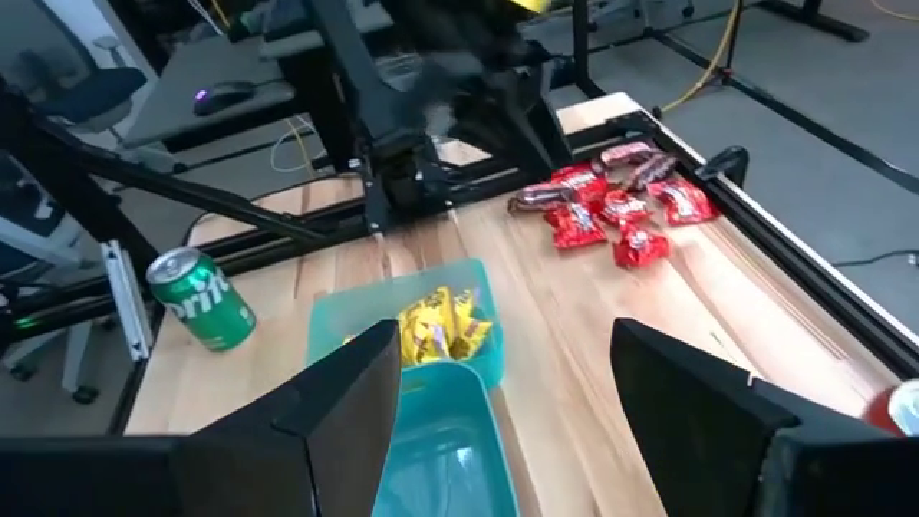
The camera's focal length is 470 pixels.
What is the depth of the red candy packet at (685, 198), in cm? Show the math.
Physical span ≈ 5.1 cm
Edges: (664, 212), (700, 190)
Span in pixels = √((700 - 664)² + (212 - 190)²) = 42 px
Depth = focal length · physical span / span in pixels = 470 · 5.1 / 42 = 57.1 cm
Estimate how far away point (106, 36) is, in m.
2.82
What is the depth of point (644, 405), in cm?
8.9
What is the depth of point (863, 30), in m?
2.47
